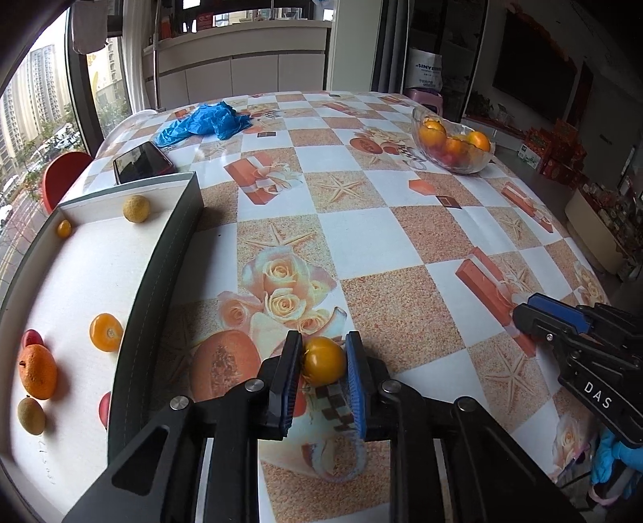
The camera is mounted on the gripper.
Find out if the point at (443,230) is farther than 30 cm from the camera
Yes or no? No.
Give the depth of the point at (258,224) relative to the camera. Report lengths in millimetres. Looks like 181 mm.
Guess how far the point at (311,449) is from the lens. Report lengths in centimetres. Depth: 9.5 cm.
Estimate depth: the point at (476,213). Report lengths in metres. Close to 0.219 m.
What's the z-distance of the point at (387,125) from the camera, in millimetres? 355 mm, roughly.
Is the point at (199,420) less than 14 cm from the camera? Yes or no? Yes.
